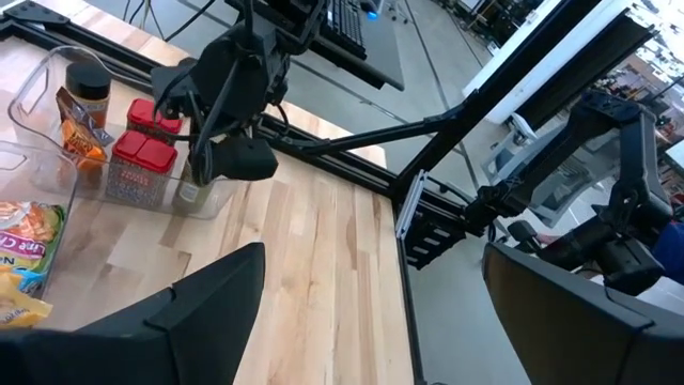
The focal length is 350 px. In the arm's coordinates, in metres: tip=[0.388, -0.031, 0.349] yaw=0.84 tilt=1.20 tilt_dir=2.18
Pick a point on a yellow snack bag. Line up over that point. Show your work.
Yellow snack bag: pixel (25, 309)
Spot straight below the gripper: below the image
Offset right in the image ≈ -0.142 m
Offset up in the image ≈ 0.062 m
Image right, in the arm's axes = (cos(yaw), sin(yaw)) = (cos(0.84), sin(0.84)) = (0.667, 0.745)
Image up, in the arm's axes = (-sin(yaw), cos(yaw)) = (-0.745, 0.667)
Move = offset right · image right + offset up · image up = -0.142 · (0.667, 0.745) + 0.062 · (-0.745, 0.667) = (-0.141, -0.064) m
Goal = tip + move = (0.388, -0.031) + (-0.141, -0.064) = (0.247, -0.095) m
Length of the move = √((-0.141)² + (-0.064)²) = 0.155 m
Lined up before moving (within 0.02 m)? 0.155 ≥ 0.02, so no
